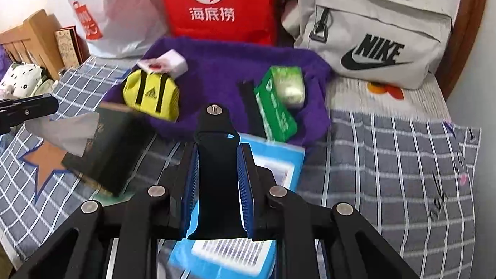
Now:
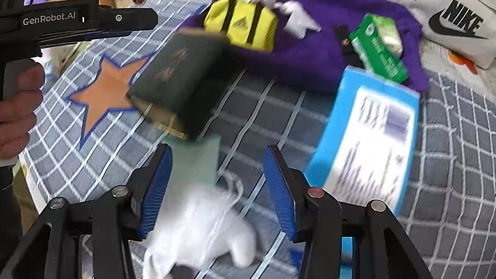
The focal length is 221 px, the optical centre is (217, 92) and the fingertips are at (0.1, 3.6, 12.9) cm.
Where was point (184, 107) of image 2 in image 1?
[102, 174]
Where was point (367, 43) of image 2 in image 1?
[266, 99]
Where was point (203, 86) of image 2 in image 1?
[120, 152]
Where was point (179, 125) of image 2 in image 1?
[103, 186]
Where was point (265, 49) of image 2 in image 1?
[170, 117]
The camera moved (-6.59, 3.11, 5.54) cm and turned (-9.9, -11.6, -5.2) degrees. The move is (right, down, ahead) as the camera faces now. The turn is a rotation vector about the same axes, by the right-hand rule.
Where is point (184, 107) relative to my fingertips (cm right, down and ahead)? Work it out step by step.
Match in image 1: (102, 174)
Lens distortion: too large to triangulate
Depth ~ 21.0 cm
Right of the camera = (x - centre x) * depth / focal length = (184 - 217) * 21.0 / 221 = -3.1 cm
Down from the camera = (y - centre y) * depth / focal length = (107 - 92) * 21.0 / 221 = 1.4 cm
Offset = (right, down, depth) - fingertips = (-3.1, 1.4, 21.0) - (0.1, 3.6, 12.9) = (-3.2, -2.2, 8.1) cm
Would closing now pinch that exact spot? no
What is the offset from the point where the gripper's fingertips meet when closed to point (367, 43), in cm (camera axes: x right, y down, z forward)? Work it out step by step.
Match in image 1: (266, 99)
Lens distortion: too large to triangulate
Depth ~ 24.3 cm
Right of the camera ~ 20.3 cm
Down from the camera ~ -6.7 cm
Offset = (right, down, depth) - fingertips = (20.3, -6.7, 24.3) - (0.1, 3.6, 12.9) = (20.2, -10.3, 11.4) cm
Would closing now pinch that exact spot? no
